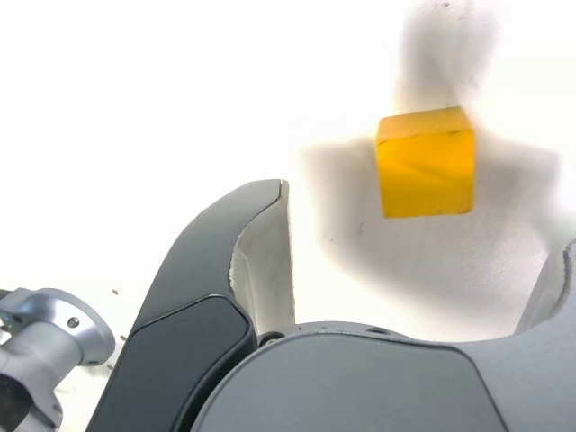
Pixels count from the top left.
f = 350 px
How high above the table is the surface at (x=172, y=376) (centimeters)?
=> 16.6cm
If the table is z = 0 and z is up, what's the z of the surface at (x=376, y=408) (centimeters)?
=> 16.6cm
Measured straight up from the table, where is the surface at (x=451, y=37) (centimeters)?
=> 0.0cm
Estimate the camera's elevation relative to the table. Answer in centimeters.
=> 19.8cm
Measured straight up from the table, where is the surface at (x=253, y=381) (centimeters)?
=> 16.5cm
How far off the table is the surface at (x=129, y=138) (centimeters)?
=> 0.0cm
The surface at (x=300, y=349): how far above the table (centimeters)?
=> 15.9cm
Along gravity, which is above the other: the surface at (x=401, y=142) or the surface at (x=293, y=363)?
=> the surface at (x=293, y=363)
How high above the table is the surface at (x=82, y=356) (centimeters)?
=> 2.3cm
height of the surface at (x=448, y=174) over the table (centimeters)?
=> 3.8cm
